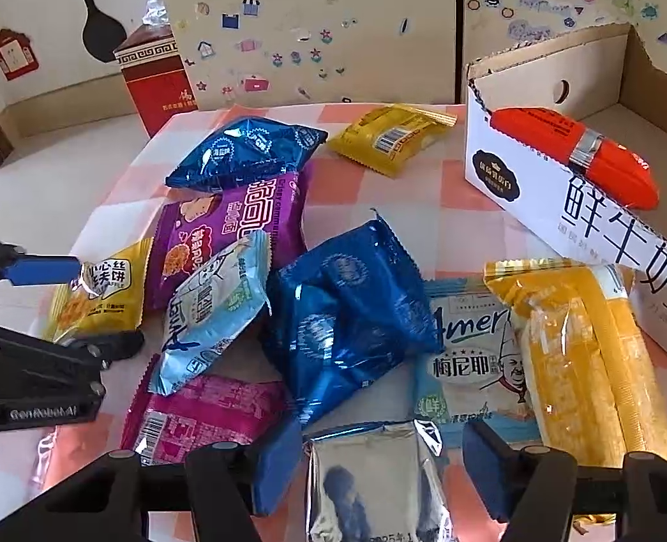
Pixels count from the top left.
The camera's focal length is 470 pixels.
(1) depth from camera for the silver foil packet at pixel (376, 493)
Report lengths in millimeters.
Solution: 163 millimeters
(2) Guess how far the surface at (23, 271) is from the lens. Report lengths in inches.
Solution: 9.1 inches
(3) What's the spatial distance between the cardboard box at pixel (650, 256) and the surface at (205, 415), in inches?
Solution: 8.9 inches
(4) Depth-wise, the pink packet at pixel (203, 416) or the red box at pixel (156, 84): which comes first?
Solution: the pink packet
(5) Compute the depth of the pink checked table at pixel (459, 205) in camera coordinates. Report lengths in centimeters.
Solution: 30.2 centimeters
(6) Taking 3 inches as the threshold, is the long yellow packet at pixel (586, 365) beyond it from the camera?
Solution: yes
